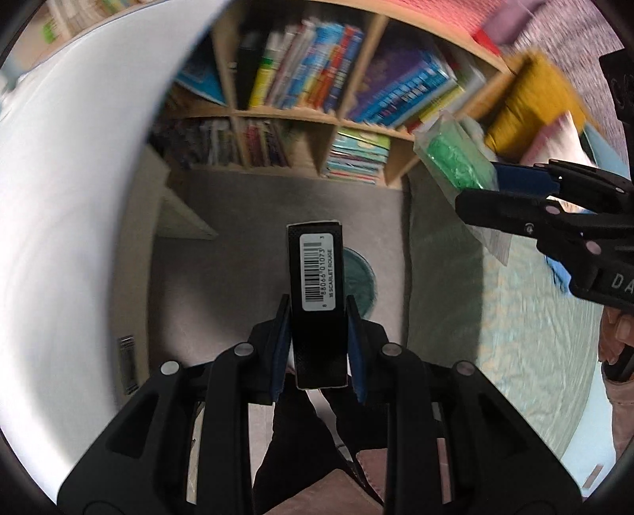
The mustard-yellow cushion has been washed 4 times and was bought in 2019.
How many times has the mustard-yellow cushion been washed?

The mustard-yellow cushion has been washed 4 times.

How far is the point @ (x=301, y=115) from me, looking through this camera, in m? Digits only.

0.568

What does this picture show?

A gripper holds a narrow black box with a barcode label above a grey floor, with shelves of books beyond, a bed-like surface with pillows on the right, and a second gripper holding a clear bag with something green in it.

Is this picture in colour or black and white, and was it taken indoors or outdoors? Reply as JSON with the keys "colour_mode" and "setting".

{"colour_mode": "colour", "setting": "indoors"}

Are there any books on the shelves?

Yes, there are books on the shelves.

